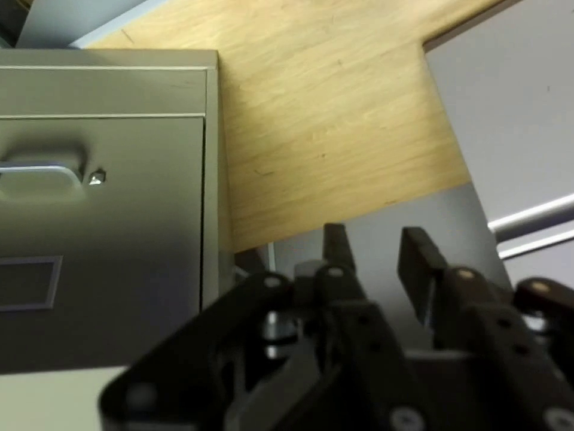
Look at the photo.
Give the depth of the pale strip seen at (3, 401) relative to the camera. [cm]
Depth: 26.3 cm.

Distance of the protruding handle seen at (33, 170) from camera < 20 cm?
no

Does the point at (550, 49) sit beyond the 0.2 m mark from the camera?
yes

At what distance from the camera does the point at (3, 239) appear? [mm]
Around 419 mm.

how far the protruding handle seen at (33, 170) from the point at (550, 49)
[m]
roughly 0.521 m

